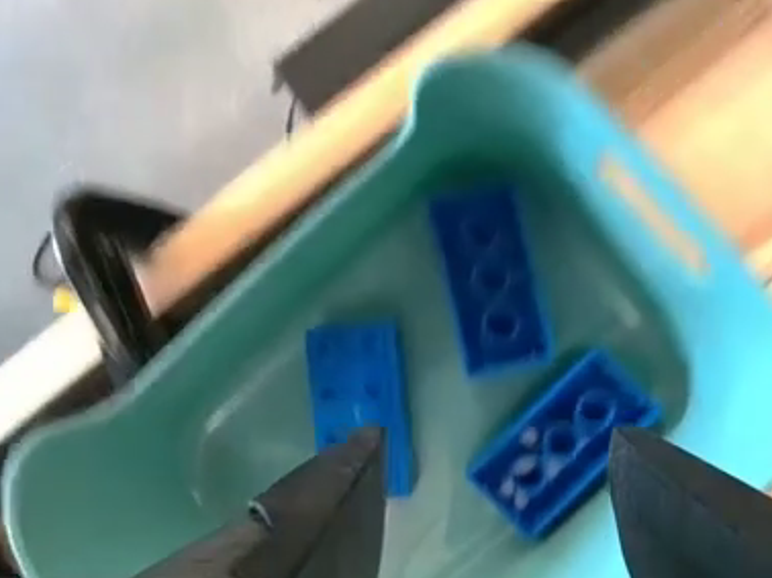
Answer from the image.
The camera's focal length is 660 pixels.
[request] With a forward move of 7.7 centimeters, do the fingertips end up short of where they'd be level with the blue block at (538, 470)? Answer yes or no.
[reply] Yes.
[request] On which side of the gripper's jaws does the blue block at (538, 470) appear in the photo, left or right?
[reply] Right.
[request] What displacement of the blue block at (538, 470), in camera-frame left/right, up/down and forward/back, would make it coincide with the blue brick at (501, 325)? In centimeters, please.
[reply] Left by 1.3 centimeters, up by 5.1 centimeters and back by 0.2 centimeters.
